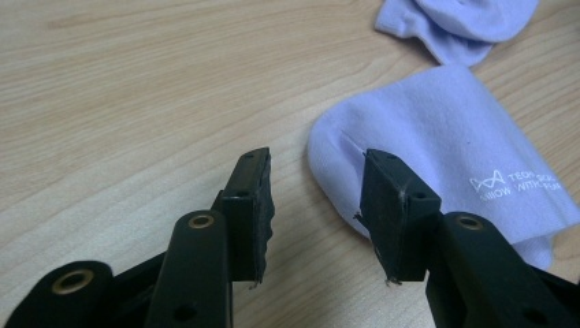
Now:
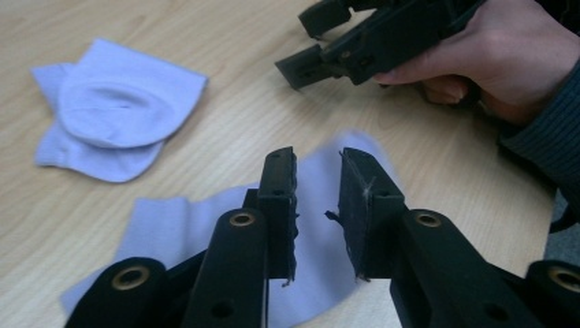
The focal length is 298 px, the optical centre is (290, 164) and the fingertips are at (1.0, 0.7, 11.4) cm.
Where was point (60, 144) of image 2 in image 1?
[405, 14]
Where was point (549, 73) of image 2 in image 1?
out of view
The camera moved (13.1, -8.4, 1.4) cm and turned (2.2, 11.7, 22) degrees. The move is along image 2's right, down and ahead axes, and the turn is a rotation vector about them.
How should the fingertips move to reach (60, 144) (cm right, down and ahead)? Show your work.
Same point in image 1: (405, 14)
Lens distortion: small
Without the rotation = (405, 14) rotated by (-2.2, -11.7, -22) degrees = (282, 14)
Parallax in x = 282 − 60 = 222 px
Pixels from centre = 282 − 290 = -8 px
Depth = (focal length × move right − pixels from centre × move ahead) / parallax = (298 × 13.1 − (-8) × 1.4) / 222 = (3903.8 − (-11.2)) / 222 = 3915 / 222 = 17.6 cm
Right of the camera = (x − centre x) × depth / focal length = (60 − 290) × 17.6 / 298 = -13.6 cm
Down from the camera = (y − centre y) × depth / focal length = (144 − 164) × 17.6 / 298 = -1.2 cm
From the fingertips = (right, down, depth) − fingertips = (-13.6, -1.2, 17.6) − (1.0, 0.7, 11.4) = (-14.6, -1.9, 6.2) cm
Would closing now pinch that exact spot? no
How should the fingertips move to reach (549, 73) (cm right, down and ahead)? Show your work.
Same point in image 1: out of view, so can't triangulate
Depth by eye ≈ 17.4 cm
Right of the camera ≈ 15.3 cm
Down from the camera ≈ -5.4 cm
From the fingertips = (right, down, depth) − fingertips = (15.3, -5.4, 17.4) − (1.0, 0.7, 11.4) = (14.3, -6.1, 6.0) cm
Would closing now pinch that exact spot? no
